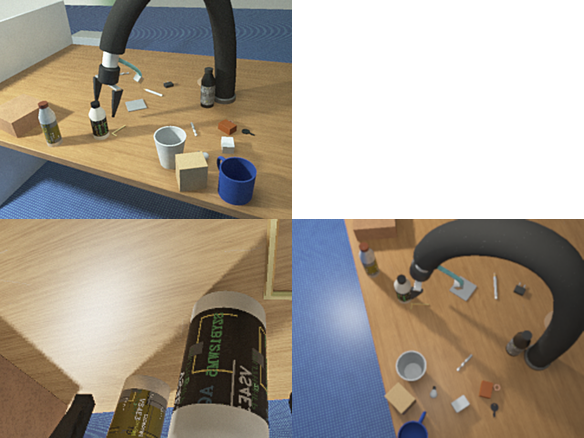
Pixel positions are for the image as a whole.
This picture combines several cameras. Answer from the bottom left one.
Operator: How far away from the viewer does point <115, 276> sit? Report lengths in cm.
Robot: about 20.9 cm
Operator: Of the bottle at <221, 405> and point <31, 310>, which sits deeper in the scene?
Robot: point <31, 310>
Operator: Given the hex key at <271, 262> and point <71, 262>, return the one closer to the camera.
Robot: the hex key at <271, 262>
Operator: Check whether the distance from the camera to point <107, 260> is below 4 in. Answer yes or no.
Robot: no
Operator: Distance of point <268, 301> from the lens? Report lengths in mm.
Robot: about 189 mm
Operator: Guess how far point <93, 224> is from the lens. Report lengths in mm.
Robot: about 176 mm
